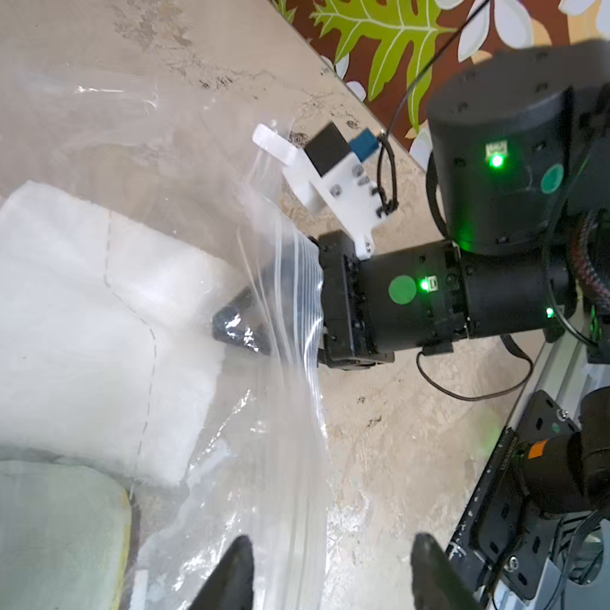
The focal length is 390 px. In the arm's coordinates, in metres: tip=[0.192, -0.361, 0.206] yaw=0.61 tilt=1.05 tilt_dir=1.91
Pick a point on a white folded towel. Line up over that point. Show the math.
White folded towel: pixel (42, 335)
Where the gripper would land: (211, 567)
Offset right in the image ~ -0.124 m
Offset up in the image ~ 0.116 m
Image right, in the arm's axes = (cos(yaw), sin(yaw)) = (cos(0.61), sin(0.61)) = (0.820, 0.573)
Image up, in the arm's axes = (-sin(yaw), cos(yaw)) = (-0.573, 0.820)
Move = offset right * image right + offset up * image up = -0.124 * (0.820, 0.573) + 0.116 * (-0.573, 0.820) = (-0.168, 0.024) m
New position = tip + move = (0.192, -0.361) + (-0.168, 0.024) = (0.024, -0.337) m
Length of the move = sqrt((-0.168)**2 + 0.024**2) = 0.170 m
Lined up already (within 0.02 m)? 0.170 >= 0.02, so no
